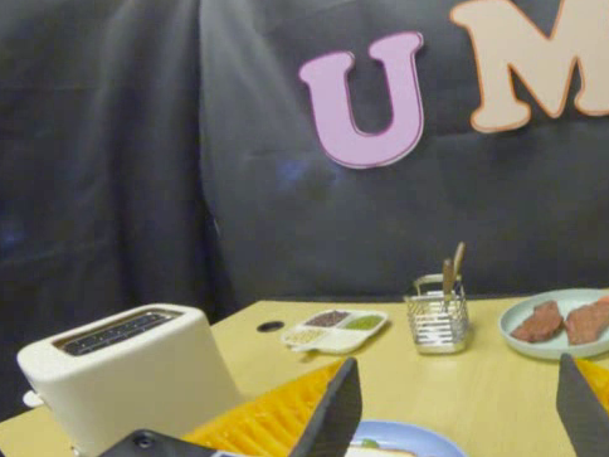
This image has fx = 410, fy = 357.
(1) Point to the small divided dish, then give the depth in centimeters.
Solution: column 335, row 329, 71.3 cm
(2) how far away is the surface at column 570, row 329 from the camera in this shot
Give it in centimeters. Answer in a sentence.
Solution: It's 46.3 cm away.
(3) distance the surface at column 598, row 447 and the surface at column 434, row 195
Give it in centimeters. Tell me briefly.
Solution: Roughly 83.3 cm in a straight line.
